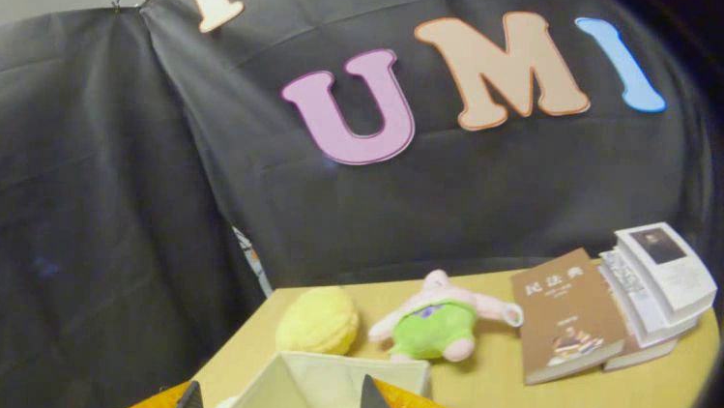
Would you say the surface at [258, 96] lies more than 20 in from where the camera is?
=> Yes
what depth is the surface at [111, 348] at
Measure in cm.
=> About 49.5 cm
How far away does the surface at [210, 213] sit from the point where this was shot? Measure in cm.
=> About 88.6 cm
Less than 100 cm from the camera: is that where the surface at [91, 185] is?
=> Yes
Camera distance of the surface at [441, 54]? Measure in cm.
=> About 67.0 cm
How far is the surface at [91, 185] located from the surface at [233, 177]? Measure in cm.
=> About 41.9 cm
